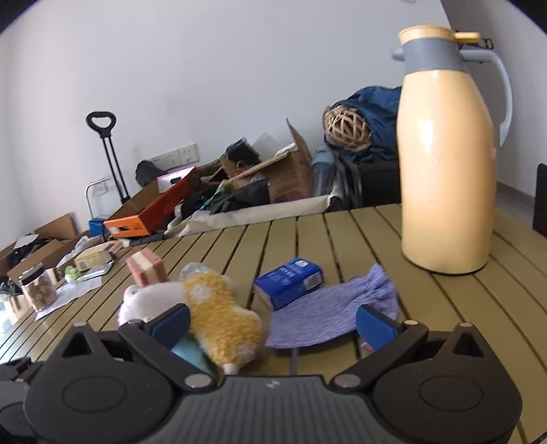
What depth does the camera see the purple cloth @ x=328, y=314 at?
approx. 24.5 centimetres
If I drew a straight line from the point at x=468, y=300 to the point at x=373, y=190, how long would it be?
approx. 54.9 centimetres
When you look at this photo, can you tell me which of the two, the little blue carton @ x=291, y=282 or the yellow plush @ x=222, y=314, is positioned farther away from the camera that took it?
the little blue carton
